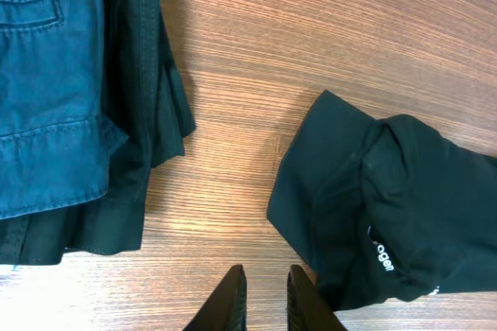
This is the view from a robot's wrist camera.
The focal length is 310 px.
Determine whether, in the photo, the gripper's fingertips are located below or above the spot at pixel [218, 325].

above

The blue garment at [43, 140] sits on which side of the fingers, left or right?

left

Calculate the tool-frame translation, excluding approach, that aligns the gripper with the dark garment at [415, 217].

15.1 cm to the right / 11.1 cm down

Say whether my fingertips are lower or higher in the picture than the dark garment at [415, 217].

lower

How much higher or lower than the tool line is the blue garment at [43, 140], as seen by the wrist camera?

2.0 cm up

